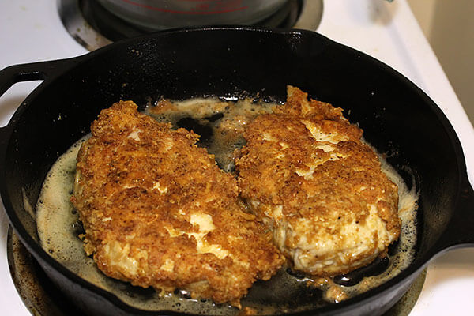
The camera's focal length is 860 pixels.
The front-to-back separation from the breaded chicken cutlet at <166, 210> back to the spot at <9, 106> is 4 in.
The distance between the lens and the spot at <315, 109> is 25 in.
Seen from the camera, the spot at <116, 163> lies at a depth of 22 in.
The spot at <424, 208> sits 23 in from the camera.
Taking depth into account, the spot at <424, 208> and the breaded chicken cutlet at <166, 210> are 7 in apart.
